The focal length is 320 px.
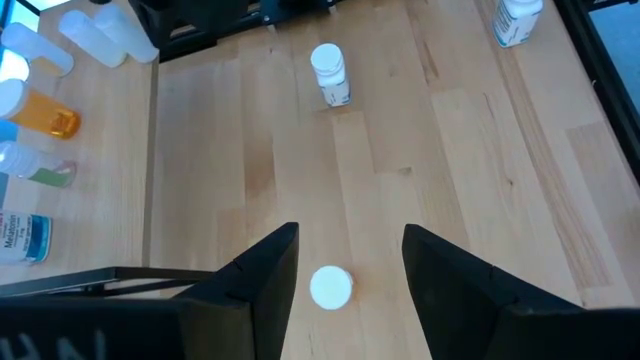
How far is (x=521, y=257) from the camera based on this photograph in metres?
0.36

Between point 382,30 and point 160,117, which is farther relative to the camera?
point 160,117

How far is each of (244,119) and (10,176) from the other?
29.8 cm

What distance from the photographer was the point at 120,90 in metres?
0.39

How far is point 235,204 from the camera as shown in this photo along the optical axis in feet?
1.55

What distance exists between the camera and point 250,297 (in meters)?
0.06

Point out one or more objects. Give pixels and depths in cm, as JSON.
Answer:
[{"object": "white-capped bottle", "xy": [332, 286], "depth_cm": 34.3}]

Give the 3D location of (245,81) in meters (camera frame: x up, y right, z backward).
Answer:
(0.167, -0.128, -0.531)

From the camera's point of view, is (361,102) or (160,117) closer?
(361,102)

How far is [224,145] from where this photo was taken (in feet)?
1.66

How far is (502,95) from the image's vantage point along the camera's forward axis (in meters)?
0.42

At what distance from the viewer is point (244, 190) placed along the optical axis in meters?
0.47

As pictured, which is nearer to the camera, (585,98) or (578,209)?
(578,209)

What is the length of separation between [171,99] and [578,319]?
2.031ft

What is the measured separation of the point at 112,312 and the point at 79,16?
1.457ft

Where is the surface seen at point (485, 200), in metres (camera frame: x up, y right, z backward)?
(-0.021, 0.197, -0.391)

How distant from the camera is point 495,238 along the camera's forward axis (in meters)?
0.38

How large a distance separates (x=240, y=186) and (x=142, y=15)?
0.789ft
